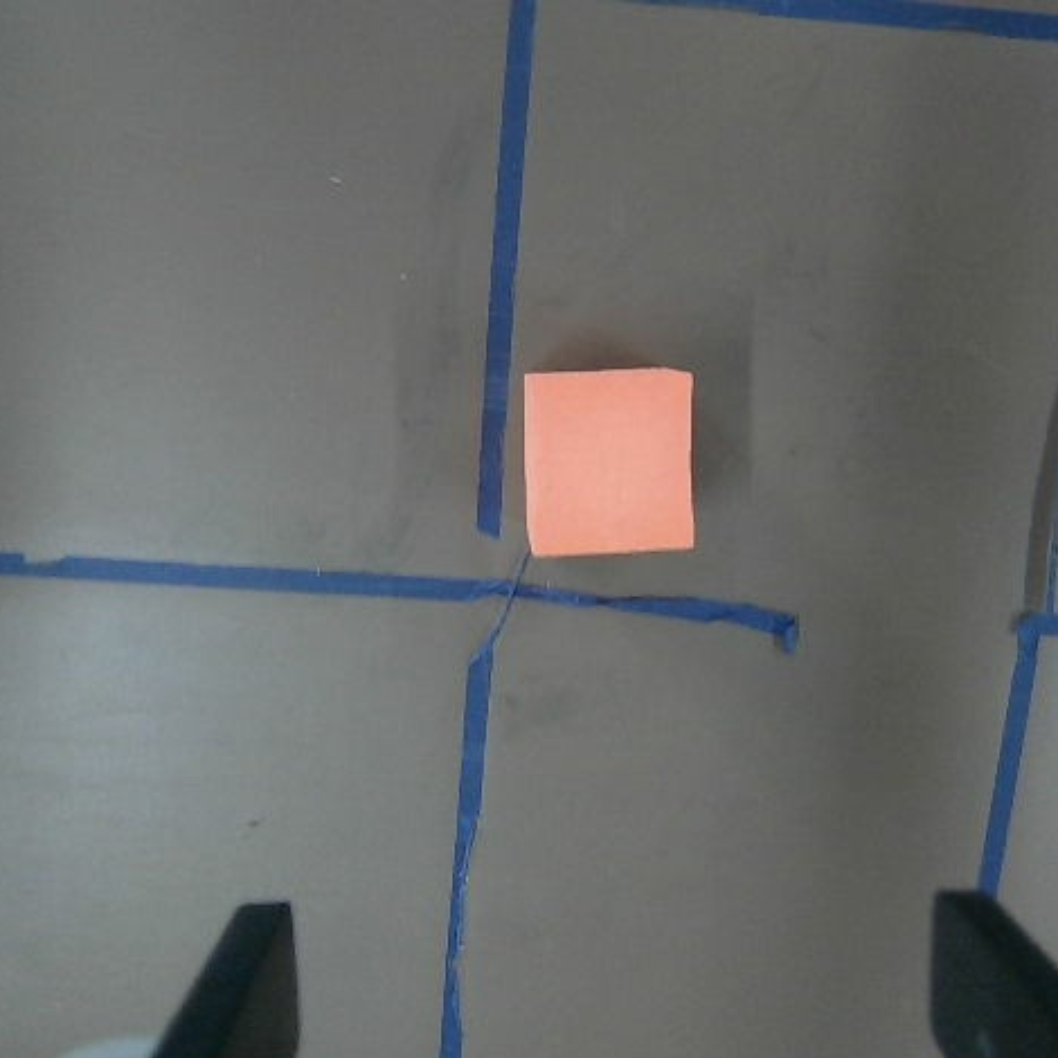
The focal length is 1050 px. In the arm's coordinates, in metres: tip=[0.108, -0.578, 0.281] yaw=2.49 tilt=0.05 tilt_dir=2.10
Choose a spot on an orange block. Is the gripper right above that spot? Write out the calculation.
Orange block: at (606, 433)
Spot straight below the gripper: (530, 597)
Offset right in the image ≈ 0.026 m
Offset up in the image ≈ 0.070 m
Image right, in the arm's axes = (cos(yaw), sin(yaw)) = (cos(2.49), sin(2.49)) = (-0.795, 0.606)
Image up, in the arm's axes = (-sin(yaw), cos(yaw)) = (-0.606, -0.795)
Move = offset right × image right + offset up × image up = 0.026 × (-0.795, 0.606) + 0.070 × (-0.606, -0.795) = (-0.063, -0.040) m
Goal = tip + move = (0.108, -0.578) + (-0.063, -0.040) = (0.045, -0.618) m
Length of the move = √((-0.063)² + (-0.040)²) = 0.075 m
Lined up (within 0.02 m)? 0.075 ≥ 0.02, so no
